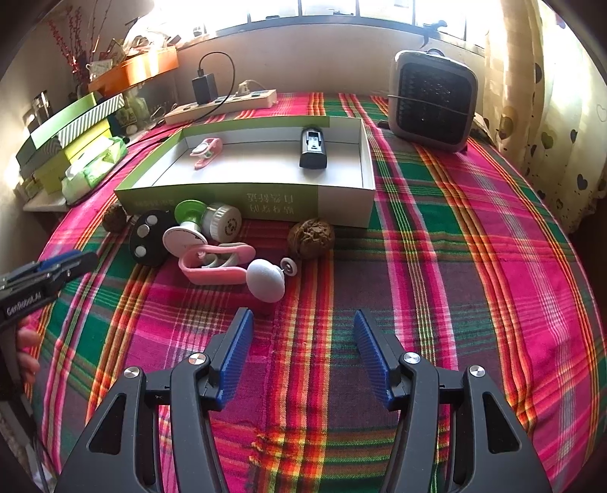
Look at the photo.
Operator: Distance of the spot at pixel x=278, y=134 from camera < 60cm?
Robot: Yes.
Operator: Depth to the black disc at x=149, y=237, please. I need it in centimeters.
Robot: That's 14.8cm.
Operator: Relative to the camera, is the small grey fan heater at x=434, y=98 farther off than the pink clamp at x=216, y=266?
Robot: Yes.
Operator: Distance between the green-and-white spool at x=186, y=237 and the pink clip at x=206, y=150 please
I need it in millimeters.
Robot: approx 147mm
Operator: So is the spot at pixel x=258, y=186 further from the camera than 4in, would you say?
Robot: Yes.
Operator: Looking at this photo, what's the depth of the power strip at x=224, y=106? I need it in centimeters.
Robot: It's about 38.3cm away.
